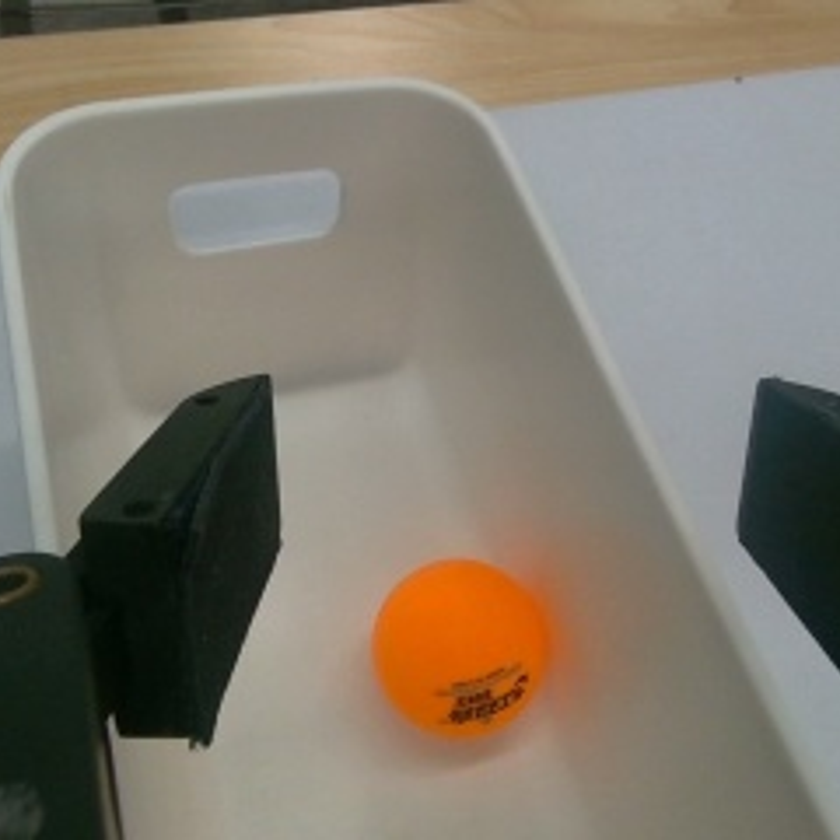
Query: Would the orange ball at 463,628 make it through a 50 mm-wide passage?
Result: Yes.
